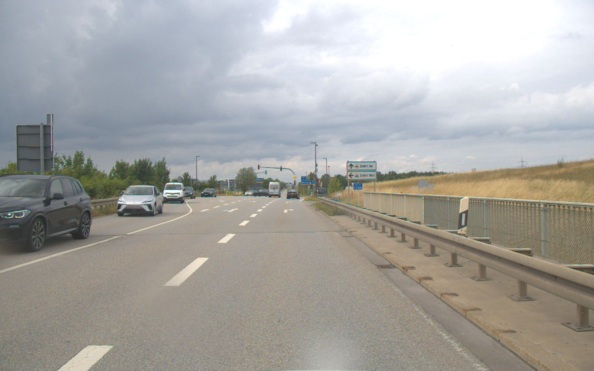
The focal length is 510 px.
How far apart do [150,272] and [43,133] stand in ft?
86.6

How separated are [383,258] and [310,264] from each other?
1849 millimetres

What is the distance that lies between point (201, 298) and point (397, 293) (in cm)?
281

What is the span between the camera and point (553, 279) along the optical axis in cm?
514

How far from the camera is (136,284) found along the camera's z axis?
788 centimetres

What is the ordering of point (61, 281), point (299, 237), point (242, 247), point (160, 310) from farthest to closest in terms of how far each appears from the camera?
point (299, 237) > point (242, 247) > point (61, 281) > point (160, 310)

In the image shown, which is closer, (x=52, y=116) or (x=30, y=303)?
(x=30, y=303)

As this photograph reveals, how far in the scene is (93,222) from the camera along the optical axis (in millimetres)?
15310

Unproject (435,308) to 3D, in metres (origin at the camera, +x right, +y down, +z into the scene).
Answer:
(1.77, 1.50, 6.47)

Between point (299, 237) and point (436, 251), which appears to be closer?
point (436, 251)

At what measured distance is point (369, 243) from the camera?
1336cm

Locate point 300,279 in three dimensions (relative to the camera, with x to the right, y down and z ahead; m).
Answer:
(0.06, 1.50, 8.47)

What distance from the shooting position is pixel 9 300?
685 centimetres

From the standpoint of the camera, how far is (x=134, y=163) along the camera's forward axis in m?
79.4

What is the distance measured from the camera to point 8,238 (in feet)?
37.6

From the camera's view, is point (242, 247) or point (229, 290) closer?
point (229, 290)

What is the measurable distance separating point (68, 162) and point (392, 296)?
1910 inches

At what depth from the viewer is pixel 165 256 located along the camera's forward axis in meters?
11.1

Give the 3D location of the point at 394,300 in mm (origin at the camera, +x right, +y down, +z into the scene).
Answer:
(1316, 1480, 6863)

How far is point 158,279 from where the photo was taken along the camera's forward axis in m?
8.47

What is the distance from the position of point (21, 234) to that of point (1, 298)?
178 inches

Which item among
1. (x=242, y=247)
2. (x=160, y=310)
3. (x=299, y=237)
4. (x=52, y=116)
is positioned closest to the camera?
(x=160, y=310)

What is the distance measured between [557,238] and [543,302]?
5.05 ft
